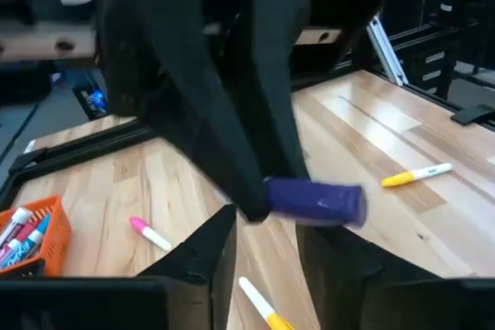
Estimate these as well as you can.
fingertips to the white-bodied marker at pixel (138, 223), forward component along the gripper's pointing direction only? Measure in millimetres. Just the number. 244
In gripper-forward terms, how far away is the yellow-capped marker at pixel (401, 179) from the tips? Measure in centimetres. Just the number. 23.3
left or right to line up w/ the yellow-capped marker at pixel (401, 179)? right
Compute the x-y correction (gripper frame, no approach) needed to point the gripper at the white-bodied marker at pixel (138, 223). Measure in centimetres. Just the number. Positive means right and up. -14.6, -14.6
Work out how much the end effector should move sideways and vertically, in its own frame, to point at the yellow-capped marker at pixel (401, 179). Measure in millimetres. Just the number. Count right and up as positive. 181, -78
